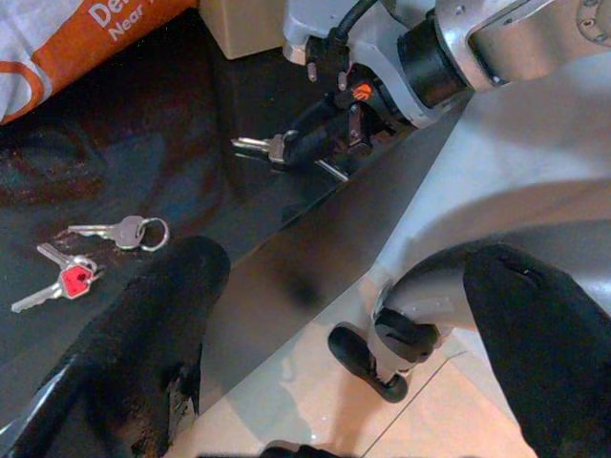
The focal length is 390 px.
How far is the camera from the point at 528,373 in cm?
7.5

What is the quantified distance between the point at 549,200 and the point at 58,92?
49.9 cm

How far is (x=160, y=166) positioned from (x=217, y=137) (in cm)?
4.9

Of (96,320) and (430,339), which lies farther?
(430,339)

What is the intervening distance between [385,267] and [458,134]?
386 mm

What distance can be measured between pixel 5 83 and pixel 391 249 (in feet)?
2.113

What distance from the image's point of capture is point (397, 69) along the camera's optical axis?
205 mm

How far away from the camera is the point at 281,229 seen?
0.931 feet

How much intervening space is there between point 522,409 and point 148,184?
0.275 meters

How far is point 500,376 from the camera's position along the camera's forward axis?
8.4 centimetres

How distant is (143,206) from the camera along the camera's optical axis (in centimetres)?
27.9

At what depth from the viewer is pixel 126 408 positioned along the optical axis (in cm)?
6.1

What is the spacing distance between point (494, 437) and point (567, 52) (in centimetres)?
81.8

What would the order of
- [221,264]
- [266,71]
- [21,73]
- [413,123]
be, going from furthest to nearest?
[266,71] → [21,73] → [413,123] → [221,264]

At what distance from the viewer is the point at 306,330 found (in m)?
0.760

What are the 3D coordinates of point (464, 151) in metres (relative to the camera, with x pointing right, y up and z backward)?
(0.196, 0.100, -0.491)

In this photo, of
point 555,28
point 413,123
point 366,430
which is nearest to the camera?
point 555,28

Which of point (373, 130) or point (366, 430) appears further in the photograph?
point (366, 430)

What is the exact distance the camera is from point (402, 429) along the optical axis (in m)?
0.777

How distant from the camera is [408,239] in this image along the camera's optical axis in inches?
28.13

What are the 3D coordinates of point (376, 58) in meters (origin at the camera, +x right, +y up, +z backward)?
(0.035, 0.090, -0.202)

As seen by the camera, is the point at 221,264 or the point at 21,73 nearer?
the point at 221,264

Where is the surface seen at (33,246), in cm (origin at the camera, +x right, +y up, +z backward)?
(-18.8, -1.1, -26.1)
